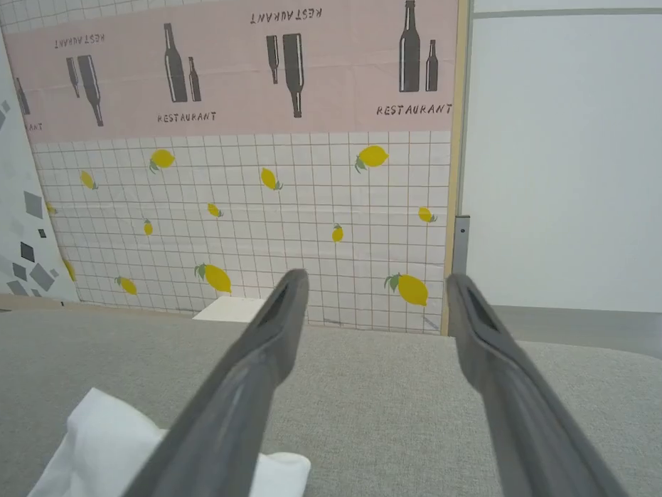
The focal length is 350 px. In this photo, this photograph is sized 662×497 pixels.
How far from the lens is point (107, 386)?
0.400 meters

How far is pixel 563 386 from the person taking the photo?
1.120 ft

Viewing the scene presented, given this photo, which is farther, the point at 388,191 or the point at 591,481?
the point at 388,191

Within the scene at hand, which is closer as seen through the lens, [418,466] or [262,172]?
[418,466]

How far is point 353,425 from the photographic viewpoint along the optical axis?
317 mm

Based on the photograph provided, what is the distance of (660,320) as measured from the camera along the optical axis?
0.970m

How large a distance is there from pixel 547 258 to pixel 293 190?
784mm

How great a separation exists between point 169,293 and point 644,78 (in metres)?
1.511

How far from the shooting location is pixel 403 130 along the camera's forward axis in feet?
2.757

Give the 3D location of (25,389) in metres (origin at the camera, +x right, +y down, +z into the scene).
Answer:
(-0.339, 0.157, 0.405)

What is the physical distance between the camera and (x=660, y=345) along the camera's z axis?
3.159 feet

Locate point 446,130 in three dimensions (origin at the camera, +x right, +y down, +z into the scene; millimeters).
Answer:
(277, -280, 812)

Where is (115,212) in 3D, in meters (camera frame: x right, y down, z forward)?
(-0.675, -0.112, 1.156)

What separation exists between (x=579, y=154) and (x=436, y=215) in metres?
0.449

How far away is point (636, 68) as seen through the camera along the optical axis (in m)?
0.799

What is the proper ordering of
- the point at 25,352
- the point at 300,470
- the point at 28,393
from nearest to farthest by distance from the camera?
1. the point at 300,470
2. the point at 28,393
3. the point at 25,352

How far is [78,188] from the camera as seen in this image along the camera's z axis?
1.164 metres

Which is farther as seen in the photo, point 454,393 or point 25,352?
point 25,352

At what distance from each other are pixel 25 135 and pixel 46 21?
35.6cm

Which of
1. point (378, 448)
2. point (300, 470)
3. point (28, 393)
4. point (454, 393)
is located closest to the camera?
point (300, 470)

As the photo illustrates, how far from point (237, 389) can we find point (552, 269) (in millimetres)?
1169

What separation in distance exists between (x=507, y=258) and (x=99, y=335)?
1.022m

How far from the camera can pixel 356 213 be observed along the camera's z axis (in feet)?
3.082
